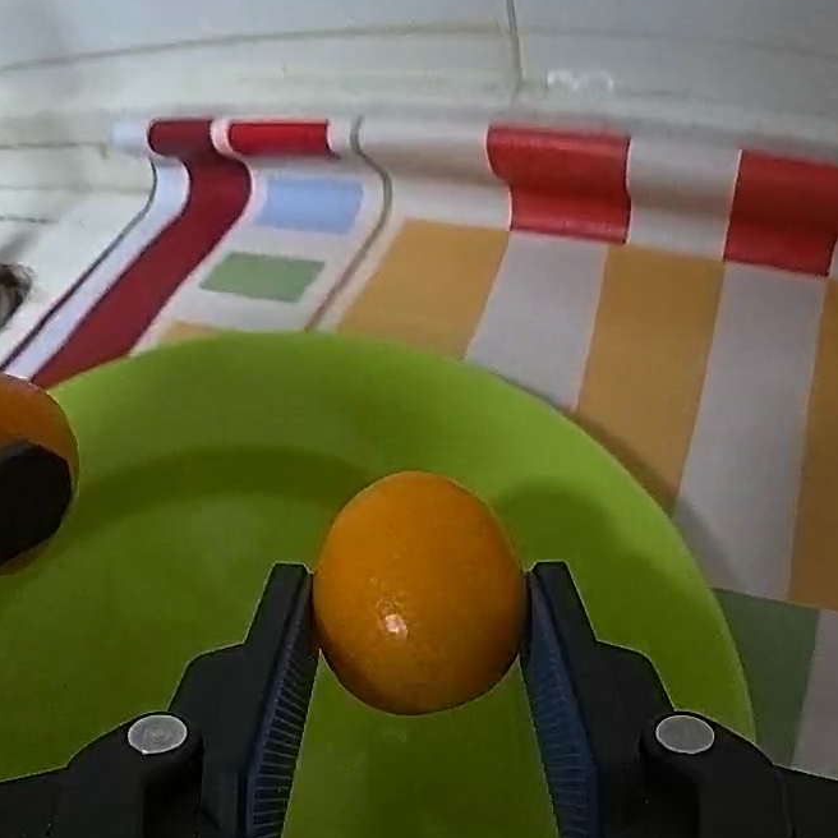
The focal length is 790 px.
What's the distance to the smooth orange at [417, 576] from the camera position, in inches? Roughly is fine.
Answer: 4 in
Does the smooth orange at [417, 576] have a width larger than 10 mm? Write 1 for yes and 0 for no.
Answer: 1
